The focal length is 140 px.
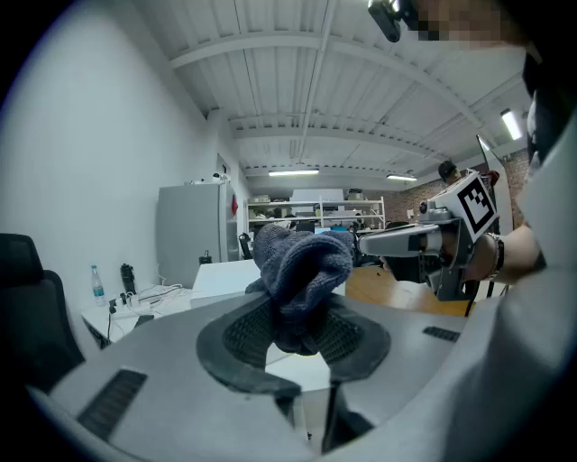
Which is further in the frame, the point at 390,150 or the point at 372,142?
the point at 390,150

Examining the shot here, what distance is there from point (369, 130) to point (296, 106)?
1434 millimetres

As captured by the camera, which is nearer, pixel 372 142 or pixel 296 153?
pixel 372 142

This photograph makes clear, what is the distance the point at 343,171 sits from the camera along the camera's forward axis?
3.638 metres

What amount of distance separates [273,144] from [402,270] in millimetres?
3031

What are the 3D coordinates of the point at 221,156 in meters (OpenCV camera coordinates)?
(-0.906, -0.940, 1.609)

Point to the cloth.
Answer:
(303, 272)

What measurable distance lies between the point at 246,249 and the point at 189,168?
5.001 ft

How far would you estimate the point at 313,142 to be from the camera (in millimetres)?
2512

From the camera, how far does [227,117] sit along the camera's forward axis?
1.674 meters

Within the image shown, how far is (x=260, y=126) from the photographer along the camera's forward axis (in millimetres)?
2012

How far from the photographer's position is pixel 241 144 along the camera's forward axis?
8.086ft

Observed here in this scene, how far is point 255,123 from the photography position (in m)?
1.913

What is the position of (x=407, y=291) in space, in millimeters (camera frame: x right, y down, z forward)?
(695, 386, 605)

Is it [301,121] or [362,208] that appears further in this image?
[362,208]

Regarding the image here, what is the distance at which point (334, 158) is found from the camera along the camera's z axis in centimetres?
315.8

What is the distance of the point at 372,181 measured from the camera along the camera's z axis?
385.7 centimetres

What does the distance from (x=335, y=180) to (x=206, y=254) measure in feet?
13.182
